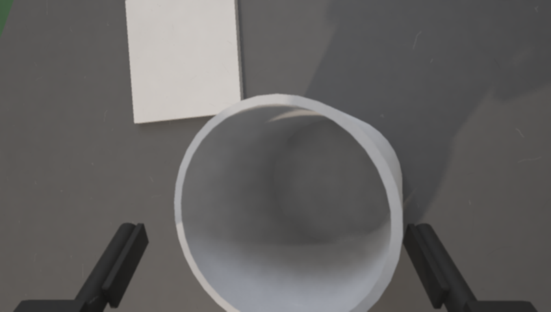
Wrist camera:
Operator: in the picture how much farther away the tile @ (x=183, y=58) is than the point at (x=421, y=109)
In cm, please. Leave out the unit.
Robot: 5.1
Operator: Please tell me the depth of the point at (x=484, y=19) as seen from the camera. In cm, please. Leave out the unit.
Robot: 15.6
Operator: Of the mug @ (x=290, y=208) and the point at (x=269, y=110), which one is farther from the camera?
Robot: mug @ (x=290, y=208)
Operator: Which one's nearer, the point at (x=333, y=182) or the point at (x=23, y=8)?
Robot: point at (x=333, y=182)
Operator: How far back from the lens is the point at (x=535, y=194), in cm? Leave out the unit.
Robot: 15.2
